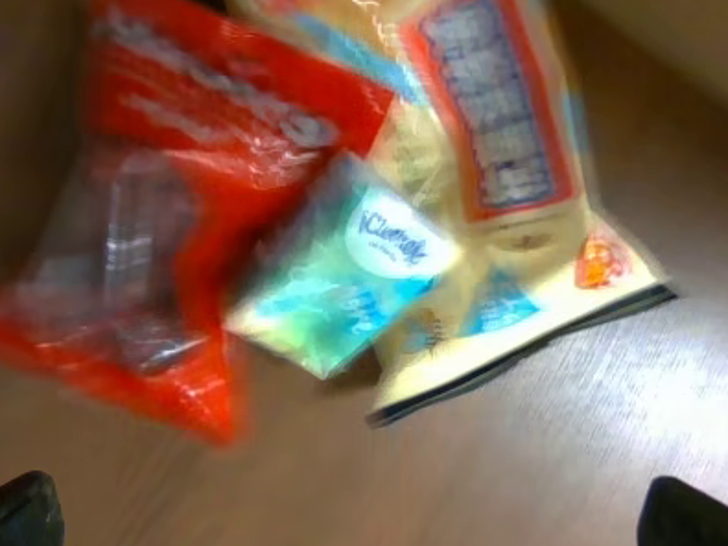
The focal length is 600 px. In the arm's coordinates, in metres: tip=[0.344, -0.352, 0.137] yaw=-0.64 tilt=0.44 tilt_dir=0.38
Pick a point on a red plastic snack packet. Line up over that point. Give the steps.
Red plastic snack packet: pixel (223, 113)
Going straight down, the gripper lands at: (256, 351)
Error right in the picture ≈ -0.015 m
Error up in the picture ≈ 0.084 m
Picture right, in the arm's axes = (cos(yaw), sin(yaw)) = (cos(-0.64), sin(-0.64)) = (0.802, -0.597)
Picture up, in the arm's axes = (-sin(yaw), cos(yaw)) = (0.597, 0.802)
Move = error right × picture right + error up × picture up = -0.015 × (0.802, -0.597) + 0.084 × (0.597, 0.802) = (0.038, 0.076) m
New position = tip + move = (0.344, -0.352) + (0.038, 0.076) = (0.382, -0.276) m
Distance to move = √(0.038² + 0.076²) = 0.085 m
Lined up before moving (within 0.02 m)? 0.085 ≥ 0.02, so no
